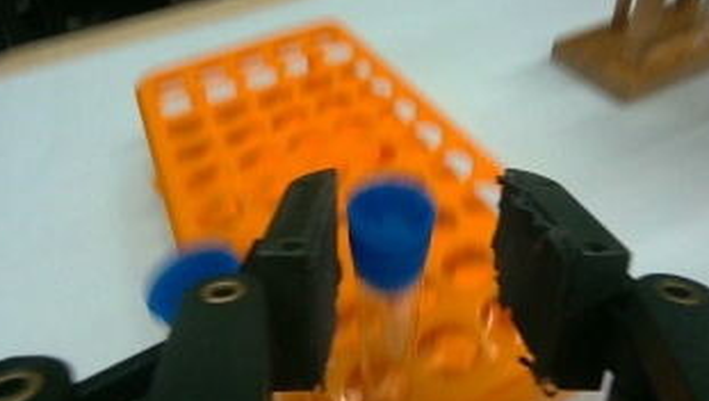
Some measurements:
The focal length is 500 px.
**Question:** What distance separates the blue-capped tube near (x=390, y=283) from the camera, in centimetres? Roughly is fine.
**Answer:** 8

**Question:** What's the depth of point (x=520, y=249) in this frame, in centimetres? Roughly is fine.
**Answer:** 9

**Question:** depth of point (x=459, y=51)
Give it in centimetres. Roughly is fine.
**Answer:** 36

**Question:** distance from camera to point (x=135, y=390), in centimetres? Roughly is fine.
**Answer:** 7

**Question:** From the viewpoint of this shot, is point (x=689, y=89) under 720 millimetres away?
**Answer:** yes

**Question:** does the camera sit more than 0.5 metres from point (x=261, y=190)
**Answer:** no

